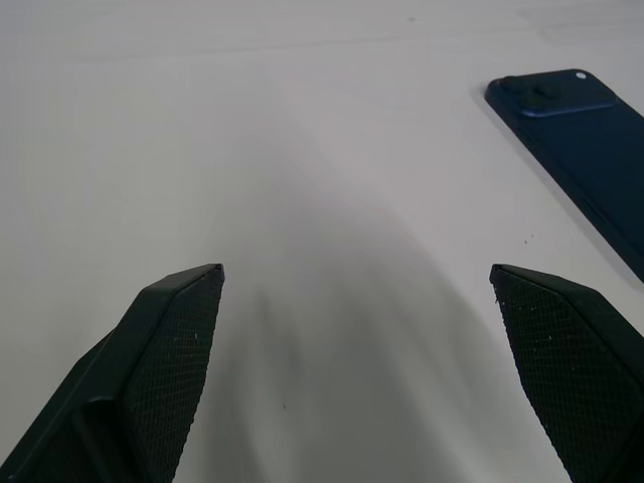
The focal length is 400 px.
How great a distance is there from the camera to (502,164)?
20.0 centimetres

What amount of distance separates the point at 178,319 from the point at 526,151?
0.199 metres

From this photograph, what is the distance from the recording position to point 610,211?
6.94 inches

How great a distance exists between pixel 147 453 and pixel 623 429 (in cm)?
7.2

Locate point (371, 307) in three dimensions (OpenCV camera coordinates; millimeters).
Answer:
(19, 24, 146)

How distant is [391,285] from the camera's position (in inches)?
5.97

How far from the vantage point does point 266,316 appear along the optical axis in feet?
0.468

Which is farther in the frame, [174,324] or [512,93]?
[512,93]

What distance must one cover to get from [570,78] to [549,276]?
0.209 metres

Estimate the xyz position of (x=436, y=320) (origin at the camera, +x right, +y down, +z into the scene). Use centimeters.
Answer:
(4.1, 2.8, 14.3)

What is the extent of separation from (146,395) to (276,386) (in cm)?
7.2

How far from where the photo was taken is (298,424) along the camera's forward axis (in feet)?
0.399

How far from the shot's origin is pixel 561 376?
0.073 metres

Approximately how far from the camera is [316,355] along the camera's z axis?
135mm

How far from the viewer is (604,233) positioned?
0.568 feet

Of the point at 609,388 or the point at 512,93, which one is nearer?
the point at 609,388

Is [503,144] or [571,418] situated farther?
[503,144]

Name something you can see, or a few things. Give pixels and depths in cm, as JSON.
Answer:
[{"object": "phone", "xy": [585, 150], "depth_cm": 20.1}]
